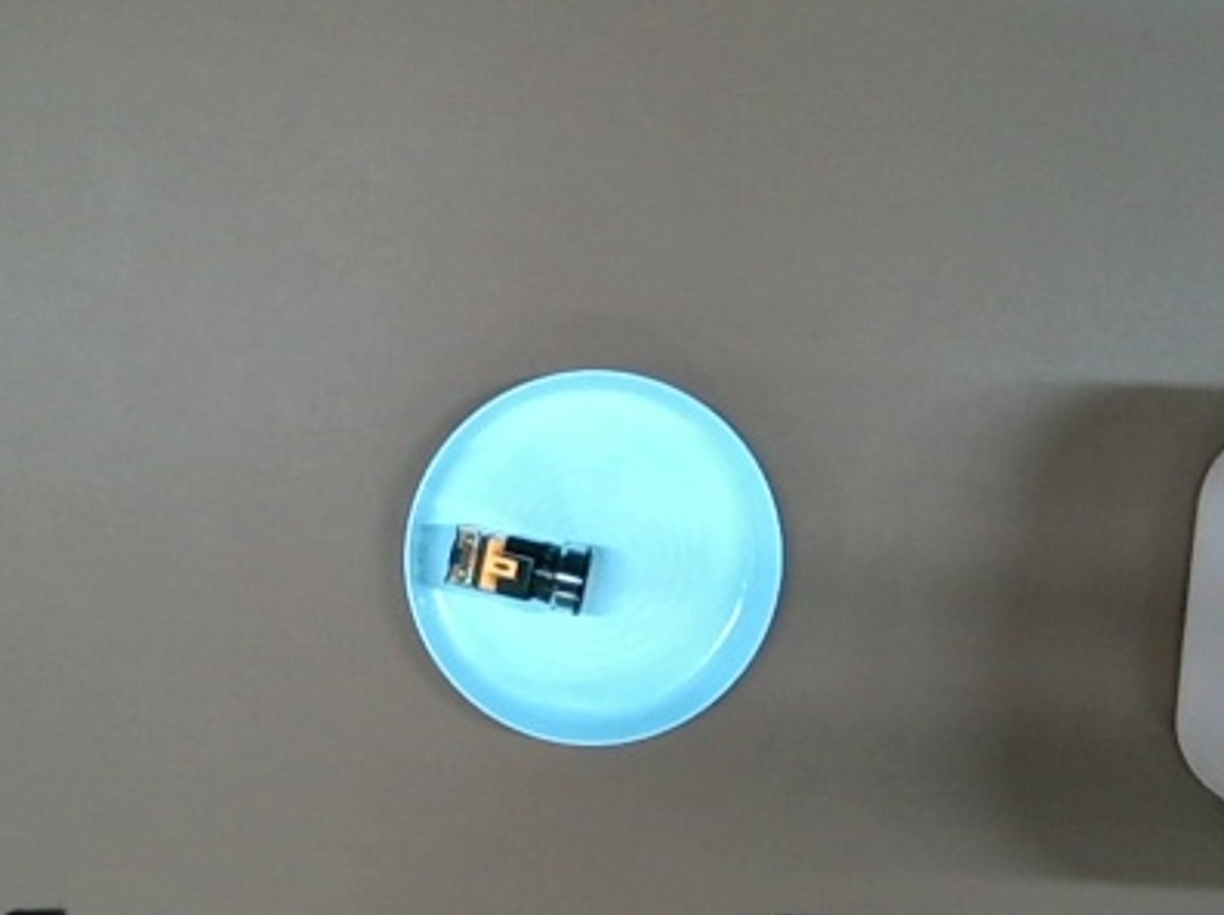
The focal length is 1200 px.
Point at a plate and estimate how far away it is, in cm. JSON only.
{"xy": [599, 457], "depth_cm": 60.3}
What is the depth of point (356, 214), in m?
0.60
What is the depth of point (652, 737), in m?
0.62
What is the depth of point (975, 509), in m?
0.61
